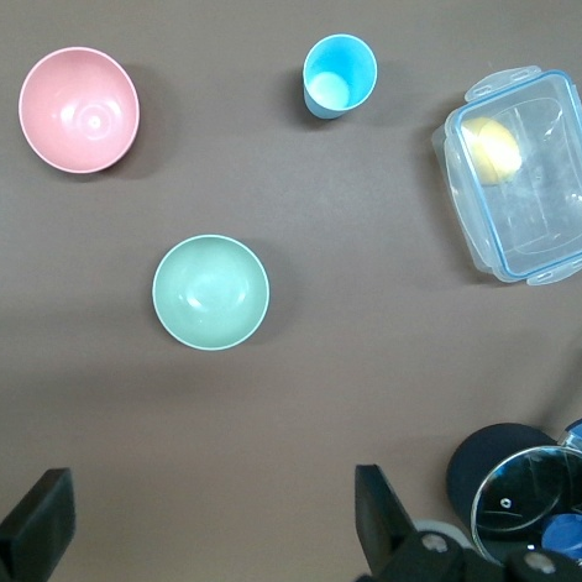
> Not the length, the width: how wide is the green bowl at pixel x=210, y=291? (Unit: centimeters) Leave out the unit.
14.1
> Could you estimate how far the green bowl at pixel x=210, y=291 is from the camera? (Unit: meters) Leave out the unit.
0.604
